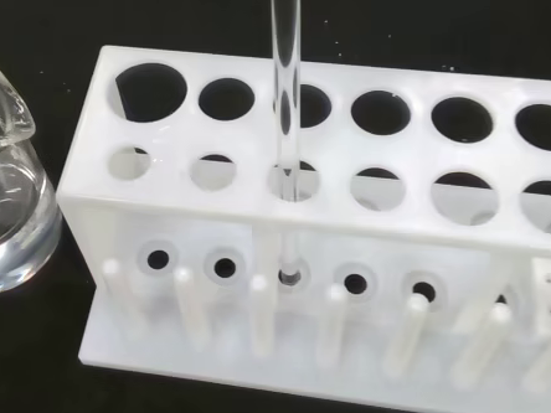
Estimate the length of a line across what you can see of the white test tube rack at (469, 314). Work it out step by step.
Physical span: about 13.1 cm
Edges: (325, 397), (352, 67)
Apparent span = sqrt((352 - 325)^2 + (397 - 67)^2) = 331 px
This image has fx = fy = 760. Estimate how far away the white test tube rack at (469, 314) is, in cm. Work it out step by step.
Depth = focal length * physical span / apparent span = 760 * 13.1 / 331 = 30.1 cm
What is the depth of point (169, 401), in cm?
30.9
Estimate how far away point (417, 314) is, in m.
0.26
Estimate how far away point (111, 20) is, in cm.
42.6
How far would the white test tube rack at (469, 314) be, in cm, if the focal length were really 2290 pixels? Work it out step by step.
Depth = focal length * physical span / apparent span = 2290 * 13.1 / 331 = 90.6 cm
